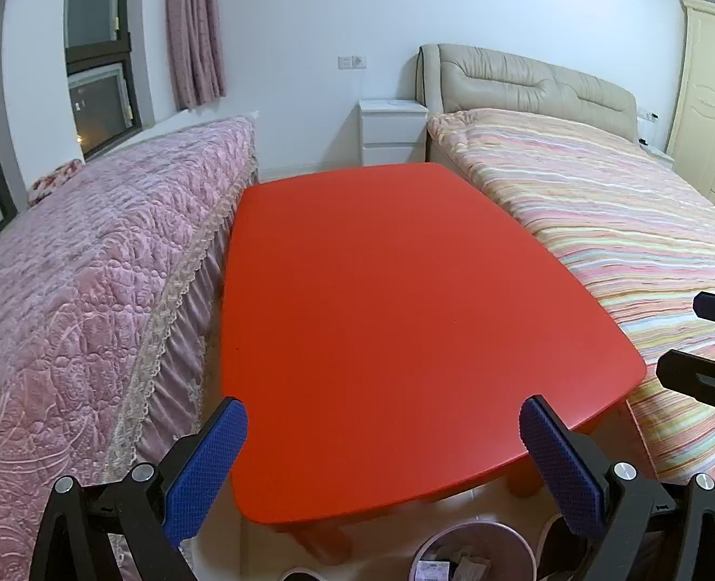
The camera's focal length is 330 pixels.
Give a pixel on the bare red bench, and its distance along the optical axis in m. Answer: [380, 296], 0.438 meters
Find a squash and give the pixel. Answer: I don't see the squash anywhere in the frame.
